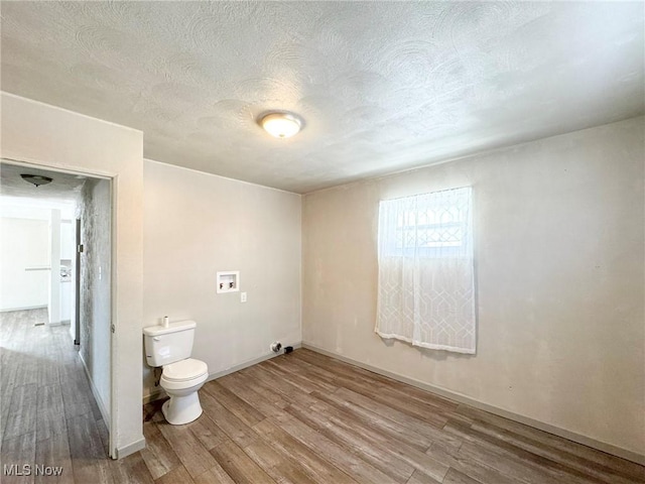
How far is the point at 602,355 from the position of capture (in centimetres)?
198

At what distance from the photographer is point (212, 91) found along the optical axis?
155 cm

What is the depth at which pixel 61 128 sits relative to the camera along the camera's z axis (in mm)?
1739

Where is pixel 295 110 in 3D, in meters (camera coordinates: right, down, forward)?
(-0.18, -0.87, 1.76)

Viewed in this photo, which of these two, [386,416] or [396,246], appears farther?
[396,246]

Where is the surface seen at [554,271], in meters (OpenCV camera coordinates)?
(1.92, 0.25, 2.18)

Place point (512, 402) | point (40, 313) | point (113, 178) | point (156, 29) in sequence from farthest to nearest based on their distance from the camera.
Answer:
1. point (40, 313)
2. point (512, 402)
3. point (113, 178)
4. point (156, 29)

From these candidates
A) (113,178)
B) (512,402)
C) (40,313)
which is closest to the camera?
(113,178)

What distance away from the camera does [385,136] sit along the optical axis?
2.18 meters

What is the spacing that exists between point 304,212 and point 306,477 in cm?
321

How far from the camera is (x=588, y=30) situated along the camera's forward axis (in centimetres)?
114

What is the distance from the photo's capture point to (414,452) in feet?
6.53

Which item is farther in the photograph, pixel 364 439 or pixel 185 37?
pixel 364 439

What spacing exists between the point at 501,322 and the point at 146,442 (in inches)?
124

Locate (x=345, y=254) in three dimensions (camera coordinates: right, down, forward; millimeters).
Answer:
(315, 175, 3676)

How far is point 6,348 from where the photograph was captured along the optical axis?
13.1 feet

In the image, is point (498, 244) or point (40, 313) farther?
point (40, 313)

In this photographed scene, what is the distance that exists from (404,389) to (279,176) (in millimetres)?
2850

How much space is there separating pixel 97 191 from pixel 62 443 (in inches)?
83.9

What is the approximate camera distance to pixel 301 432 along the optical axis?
2209 mm

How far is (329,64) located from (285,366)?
3360 millimetres

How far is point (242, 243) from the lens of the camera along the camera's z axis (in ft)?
11.5

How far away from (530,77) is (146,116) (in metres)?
2.39
